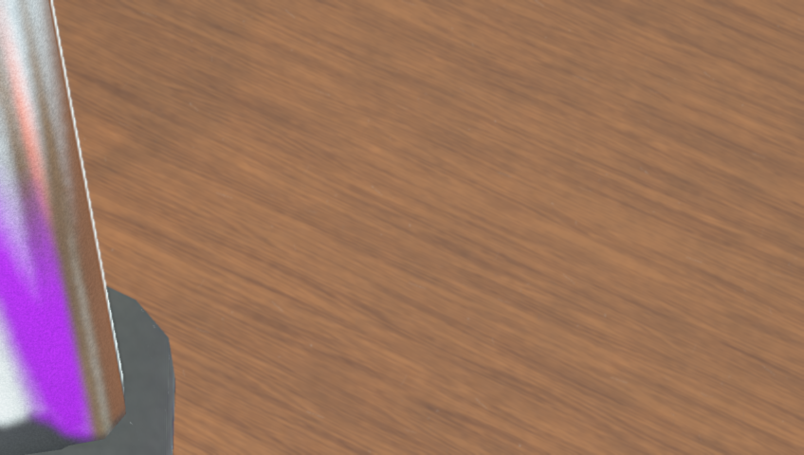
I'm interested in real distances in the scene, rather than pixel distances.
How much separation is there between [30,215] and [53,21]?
0.053m

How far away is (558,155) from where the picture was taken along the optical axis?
2.630m

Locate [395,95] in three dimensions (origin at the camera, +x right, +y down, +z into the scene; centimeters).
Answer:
(-0.7, -16.0, 266.1)

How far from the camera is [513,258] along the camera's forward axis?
2.469 metres

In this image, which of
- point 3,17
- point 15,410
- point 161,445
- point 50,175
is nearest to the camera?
point 3,17

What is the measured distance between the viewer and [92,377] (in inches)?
25.42

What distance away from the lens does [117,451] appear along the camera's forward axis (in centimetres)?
66.2

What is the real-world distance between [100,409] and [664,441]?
168.2 centimetres

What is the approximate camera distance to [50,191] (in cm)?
59.8

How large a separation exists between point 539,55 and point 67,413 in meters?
2.172

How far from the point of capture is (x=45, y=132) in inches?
23.11

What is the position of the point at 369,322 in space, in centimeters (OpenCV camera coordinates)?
(-3.5, 10.1, 234.3)

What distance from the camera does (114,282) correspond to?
7.599 ft

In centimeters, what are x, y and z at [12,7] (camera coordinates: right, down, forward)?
(-9.8, -5.6, 55.8)

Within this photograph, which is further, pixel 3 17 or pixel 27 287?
pixel 27 287

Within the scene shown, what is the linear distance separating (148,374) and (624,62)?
215.3cm

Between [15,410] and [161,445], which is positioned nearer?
[15,410]

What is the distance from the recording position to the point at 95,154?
2.469 meters

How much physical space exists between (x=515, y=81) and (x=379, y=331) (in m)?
0.517

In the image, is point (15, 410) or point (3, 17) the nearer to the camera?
point (3, 17)

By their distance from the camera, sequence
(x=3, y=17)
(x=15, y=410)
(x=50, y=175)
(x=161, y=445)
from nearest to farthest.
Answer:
(x=3, y=17)
(x=50, y=175)
(x=15, y=410)
(x=161, y=445)

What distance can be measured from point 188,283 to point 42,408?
1.704 metres

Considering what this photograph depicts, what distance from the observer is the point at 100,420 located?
657 millimetres
